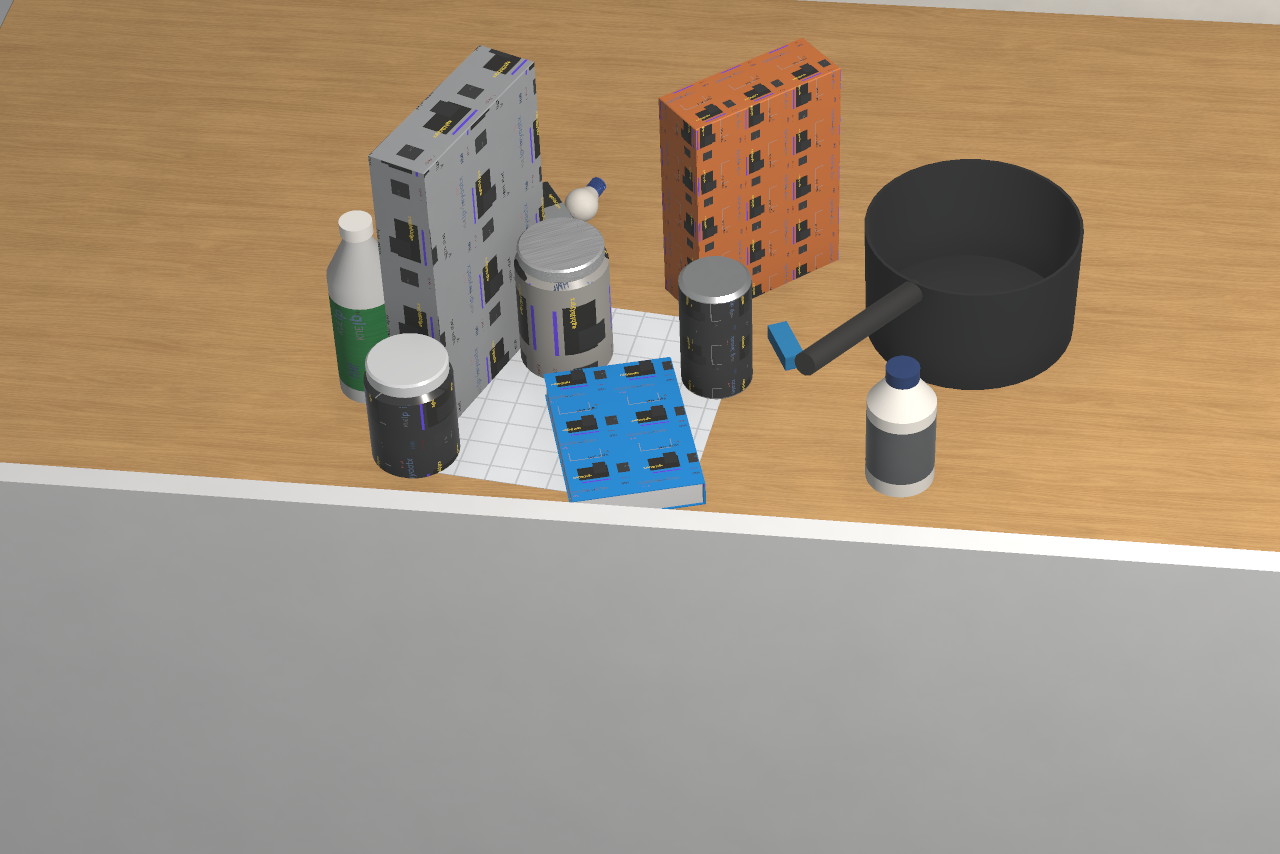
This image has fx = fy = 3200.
Prompt: What depth would a depth sensor at the camera report for the bulb near (585,200) in meters?
Response: about 3.11 meters

Prompt: what is distance of the book near (625,436) to the camera
(Unit: meters)
Response: about 2.86 meters

Prompt: how far away is the jar near (411,406) from the camera in this shot
(Unit: meters)
Response: about 2.80 meters

Prompt: In this image, is the can near (715,327) over 5 meters away from the camera? Answer yes or no.
Response: no

Prompt: How far off is point (240,851) from the jar near (411,406) in meters?
Response: about 0.42 meters

